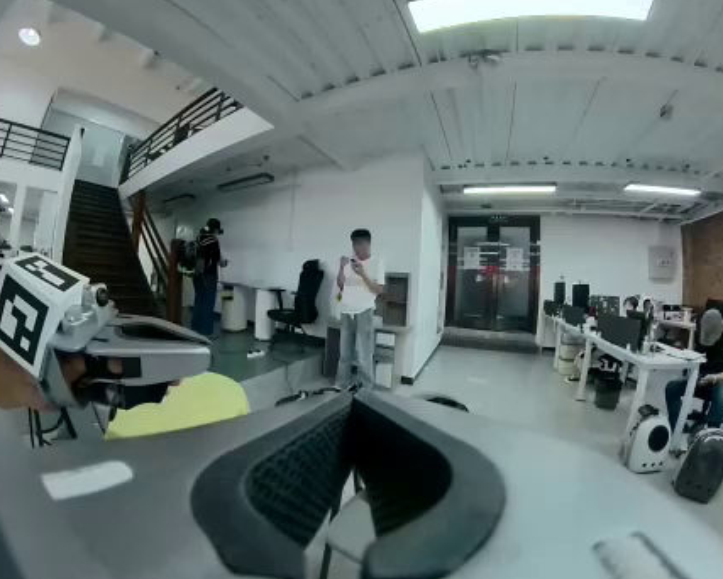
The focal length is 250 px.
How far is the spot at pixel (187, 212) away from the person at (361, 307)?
4.77 metres
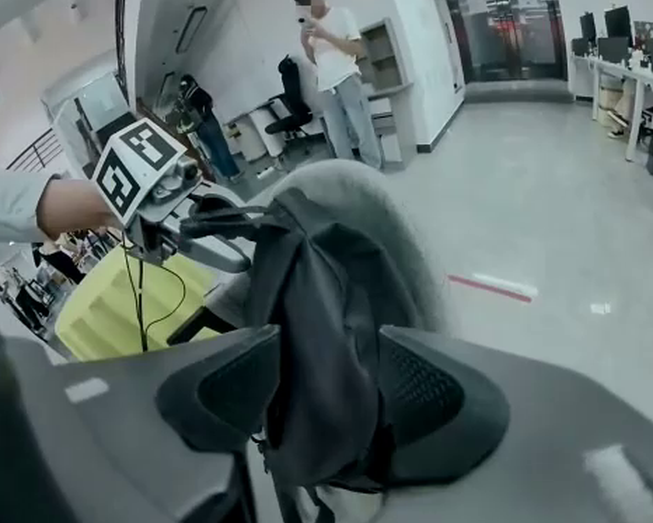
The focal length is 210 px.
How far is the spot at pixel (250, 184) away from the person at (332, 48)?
1.57 metres
